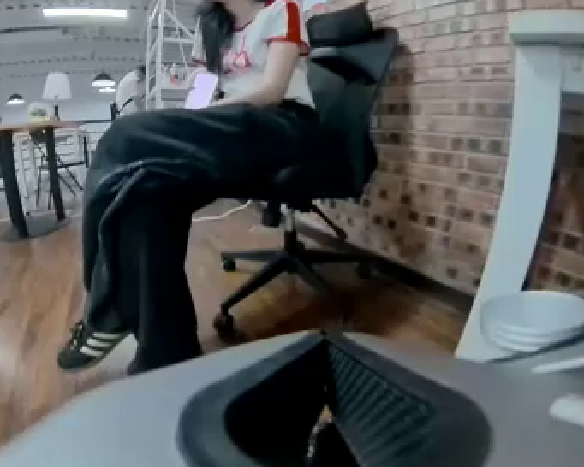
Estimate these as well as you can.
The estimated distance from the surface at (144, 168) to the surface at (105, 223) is 4.7 in.
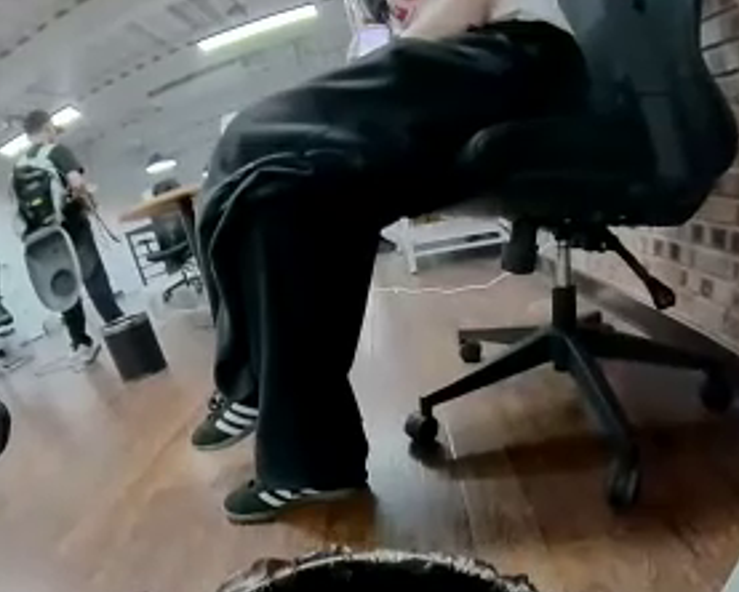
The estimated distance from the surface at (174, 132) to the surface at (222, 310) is 186.0 in.
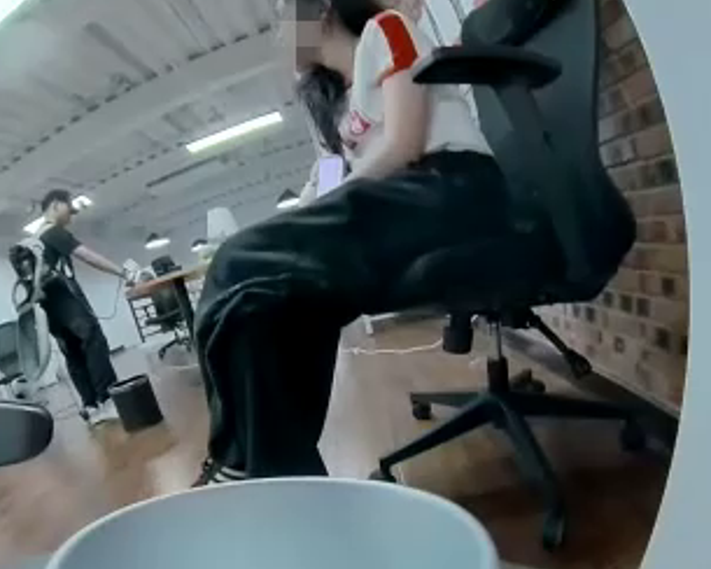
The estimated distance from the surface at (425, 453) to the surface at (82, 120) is 166.8 in.
